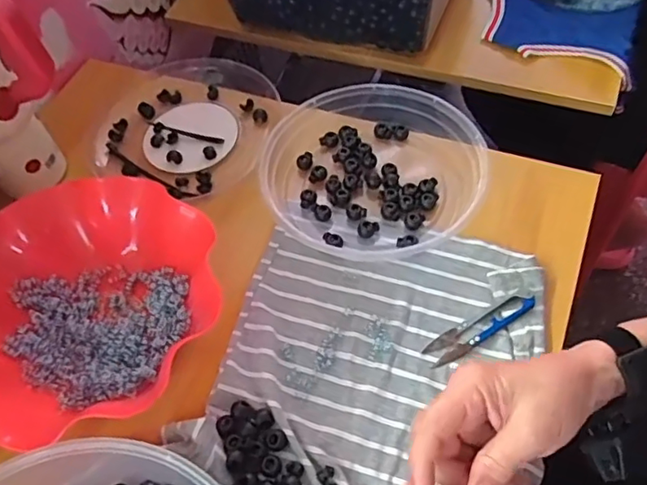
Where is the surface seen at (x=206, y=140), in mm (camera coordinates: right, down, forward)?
(-119, -104, 607)

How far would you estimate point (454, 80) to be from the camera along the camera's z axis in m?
0.706

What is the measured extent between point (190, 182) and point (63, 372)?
8.39 inches

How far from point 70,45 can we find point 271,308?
42.2cm

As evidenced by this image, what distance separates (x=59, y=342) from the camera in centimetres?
48.8

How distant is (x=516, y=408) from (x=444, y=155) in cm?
29.7

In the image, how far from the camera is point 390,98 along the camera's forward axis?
579 mm

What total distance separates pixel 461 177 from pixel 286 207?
16.7 centimetres

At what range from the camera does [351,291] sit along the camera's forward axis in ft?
1.616

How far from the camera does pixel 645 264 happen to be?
108.4 centimetres

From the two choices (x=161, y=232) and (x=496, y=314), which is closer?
(x=496, y=314)

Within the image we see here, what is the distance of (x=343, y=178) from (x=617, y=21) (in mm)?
443

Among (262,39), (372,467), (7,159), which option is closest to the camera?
(372,467)

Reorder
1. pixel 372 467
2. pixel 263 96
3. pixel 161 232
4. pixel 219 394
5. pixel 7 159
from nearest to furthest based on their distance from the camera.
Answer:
pixel 372 467 < pixel 219 394 < pixel 161 232 < pixel 7 159 < pixel 263 96

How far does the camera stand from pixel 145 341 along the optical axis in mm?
473

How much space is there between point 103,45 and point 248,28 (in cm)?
18.0

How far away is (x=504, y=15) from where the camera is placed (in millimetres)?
756

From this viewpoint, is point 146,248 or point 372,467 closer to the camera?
point 372,467

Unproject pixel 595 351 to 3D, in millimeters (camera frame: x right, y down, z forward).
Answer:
(173, 70, 348)

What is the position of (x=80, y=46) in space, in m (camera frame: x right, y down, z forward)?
(-0.283, -0.227, 0.704)

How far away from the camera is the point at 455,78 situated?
2.301 feet

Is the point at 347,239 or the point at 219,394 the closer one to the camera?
the point at 219,394

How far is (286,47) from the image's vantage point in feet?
2.535
